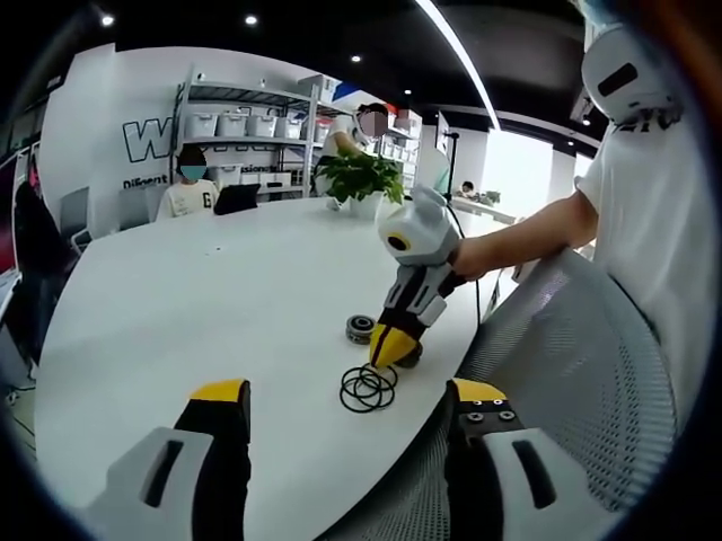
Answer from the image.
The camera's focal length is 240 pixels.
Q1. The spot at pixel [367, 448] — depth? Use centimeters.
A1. 17.3 cm

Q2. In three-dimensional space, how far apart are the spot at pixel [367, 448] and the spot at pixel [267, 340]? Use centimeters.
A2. 18.3 cm

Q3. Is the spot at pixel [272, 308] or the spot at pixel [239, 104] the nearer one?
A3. the spot at pixel [272, 308]

